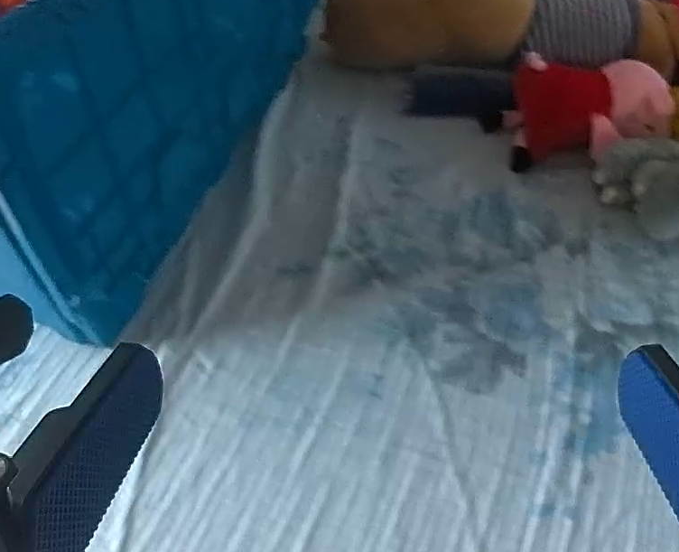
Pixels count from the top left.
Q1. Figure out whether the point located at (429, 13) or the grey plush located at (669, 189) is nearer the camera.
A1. the grey plush

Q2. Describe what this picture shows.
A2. A blue plastic basket and several plush toys sit on a pale sheet with a blue floral pattern, with two gripper fingers visible at the edges.

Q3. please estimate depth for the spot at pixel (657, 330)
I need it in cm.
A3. 43.7 cm

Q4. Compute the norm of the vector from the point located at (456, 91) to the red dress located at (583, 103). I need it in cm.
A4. 17.8 cm

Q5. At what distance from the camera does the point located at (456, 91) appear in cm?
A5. 66.8 cm

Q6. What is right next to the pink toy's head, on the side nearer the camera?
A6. A gray plush toy

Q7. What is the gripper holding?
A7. Nothing

